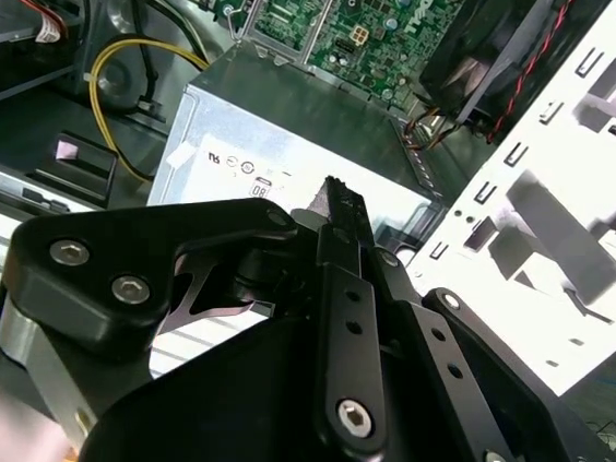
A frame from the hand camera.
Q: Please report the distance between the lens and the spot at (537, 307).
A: 46.5cm
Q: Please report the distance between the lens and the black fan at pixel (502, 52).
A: 18.4cm
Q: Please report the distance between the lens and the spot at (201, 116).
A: 20.4cm
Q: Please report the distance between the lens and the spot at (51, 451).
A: 39.3cm
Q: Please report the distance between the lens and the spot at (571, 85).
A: 17.7cm
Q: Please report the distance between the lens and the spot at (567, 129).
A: 35.6cm
